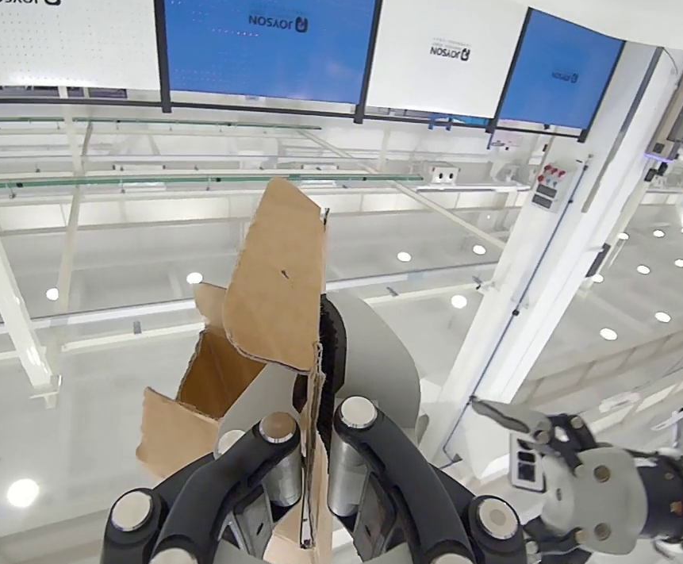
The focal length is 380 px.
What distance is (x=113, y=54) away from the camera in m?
2.050

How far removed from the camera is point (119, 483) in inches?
119.03

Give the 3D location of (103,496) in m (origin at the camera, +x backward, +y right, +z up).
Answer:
(-2.940, -1.985, -1.759)

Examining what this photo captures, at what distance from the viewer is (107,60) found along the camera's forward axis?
205.2 cm

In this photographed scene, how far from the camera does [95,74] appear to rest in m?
2.060

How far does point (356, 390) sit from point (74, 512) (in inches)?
154.87

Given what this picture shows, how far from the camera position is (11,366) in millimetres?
3373

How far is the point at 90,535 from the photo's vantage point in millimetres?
2805

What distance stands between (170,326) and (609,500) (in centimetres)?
417.1

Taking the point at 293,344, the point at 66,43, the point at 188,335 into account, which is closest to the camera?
the point at 293,344

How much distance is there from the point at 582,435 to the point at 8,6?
2787 mm

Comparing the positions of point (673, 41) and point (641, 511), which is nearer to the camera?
point (641, 511)

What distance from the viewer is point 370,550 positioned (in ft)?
0.268

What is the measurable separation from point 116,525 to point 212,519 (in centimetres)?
1.9

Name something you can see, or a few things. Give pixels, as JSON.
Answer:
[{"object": "carton", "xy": [276, 291]}]

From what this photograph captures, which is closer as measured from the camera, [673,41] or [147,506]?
[147,506]

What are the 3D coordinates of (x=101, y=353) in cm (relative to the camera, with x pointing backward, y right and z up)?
(-364.5, -238.5, -68.7)

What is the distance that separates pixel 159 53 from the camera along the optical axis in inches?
83.36
